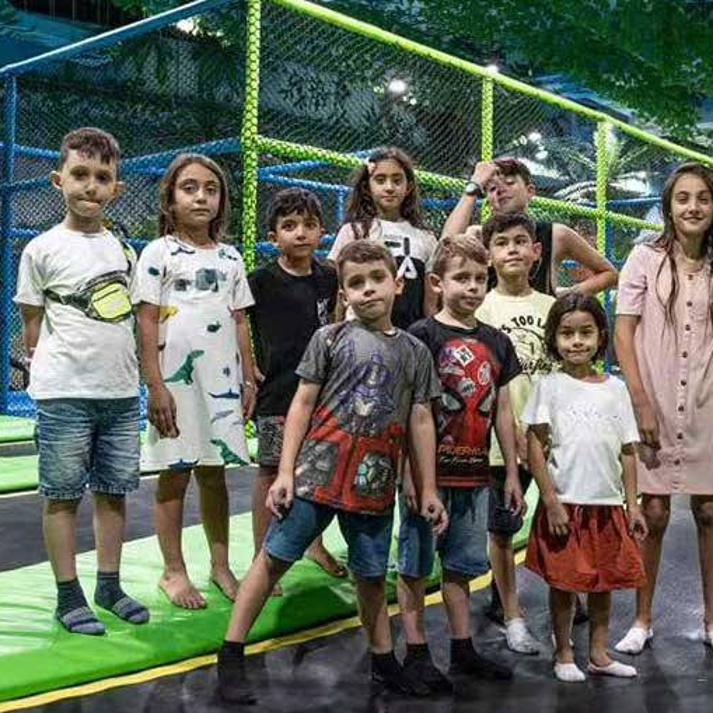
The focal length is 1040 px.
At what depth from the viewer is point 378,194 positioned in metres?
3.23

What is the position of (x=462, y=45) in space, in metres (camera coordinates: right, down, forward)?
(1.58, -4.63, 15.41)

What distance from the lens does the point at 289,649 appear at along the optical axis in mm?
2818

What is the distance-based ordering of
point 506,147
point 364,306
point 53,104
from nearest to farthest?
point 364,306
point 53,104
point 506,147

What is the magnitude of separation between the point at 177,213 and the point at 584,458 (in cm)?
133

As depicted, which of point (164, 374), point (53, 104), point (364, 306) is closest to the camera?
point (364, 306)

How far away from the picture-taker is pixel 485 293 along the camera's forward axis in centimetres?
278

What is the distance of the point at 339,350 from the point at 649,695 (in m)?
1.09

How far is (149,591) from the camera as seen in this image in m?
3.17

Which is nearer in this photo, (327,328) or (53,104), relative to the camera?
(327,328)

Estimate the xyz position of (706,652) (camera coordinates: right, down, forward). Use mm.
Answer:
(935, 789, 2836)

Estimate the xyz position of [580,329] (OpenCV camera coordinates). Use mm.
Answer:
(584, -70, 2733)

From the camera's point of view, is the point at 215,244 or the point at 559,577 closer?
the point at 559,577

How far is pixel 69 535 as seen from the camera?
282cm

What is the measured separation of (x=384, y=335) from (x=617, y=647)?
1.09 metres

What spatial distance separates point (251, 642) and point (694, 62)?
508 inches

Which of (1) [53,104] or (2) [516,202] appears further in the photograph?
(1) [53,104]

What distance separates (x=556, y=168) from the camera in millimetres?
19075

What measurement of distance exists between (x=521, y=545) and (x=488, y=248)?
1487 millimetres

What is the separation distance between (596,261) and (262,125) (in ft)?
36.8

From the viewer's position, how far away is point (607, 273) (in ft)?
11.2

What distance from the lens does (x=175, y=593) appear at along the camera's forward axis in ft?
9.99

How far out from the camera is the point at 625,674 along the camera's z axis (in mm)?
2627
